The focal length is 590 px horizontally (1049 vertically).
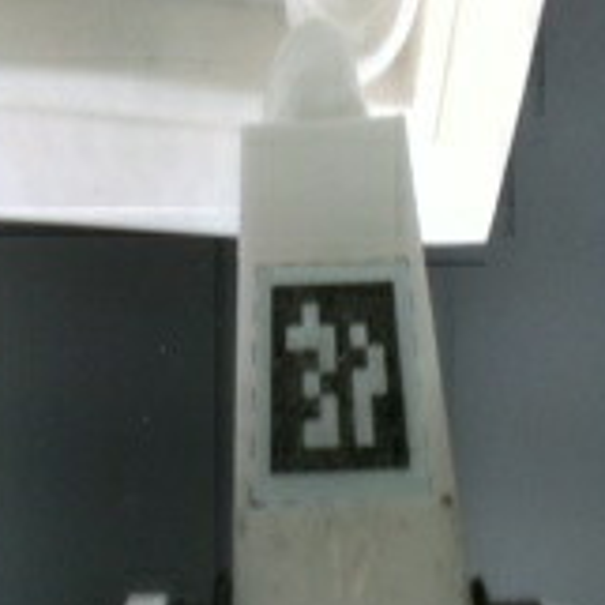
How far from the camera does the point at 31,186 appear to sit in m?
0.165

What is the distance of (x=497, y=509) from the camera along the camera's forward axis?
0.280 m

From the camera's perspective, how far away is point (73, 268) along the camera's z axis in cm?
21.5

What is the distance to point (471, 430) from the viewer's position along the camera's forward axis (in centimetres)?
25.6

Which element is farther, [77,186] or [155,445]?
[155,445]

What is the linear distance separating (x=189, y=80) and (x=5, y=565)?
0.200 metres

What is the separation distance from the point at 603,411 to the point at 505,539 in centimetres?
6.1

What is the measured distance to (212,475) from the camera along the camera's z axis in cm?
26.3

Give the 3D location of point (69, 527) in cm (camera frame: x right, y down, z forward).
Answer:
(-10.7, 5.9, 27.5)

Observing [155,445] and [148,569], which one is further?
[148,569]

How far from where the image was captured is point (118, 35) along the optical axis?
0.162 meters

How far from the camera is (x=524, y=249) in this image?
0.216m

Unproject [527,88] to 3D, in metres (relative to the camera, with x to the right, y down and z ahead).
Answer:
(0.072, -0.039, 0.190)

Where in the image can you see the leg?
[343,321]

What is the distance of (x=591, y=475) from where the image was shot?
0.272 m

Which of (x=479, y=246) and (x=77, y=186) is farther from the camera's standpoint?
(x=479, y=246)

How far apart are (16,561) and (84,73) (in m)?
0.185

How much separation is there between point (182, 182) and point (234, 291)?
0.197ft
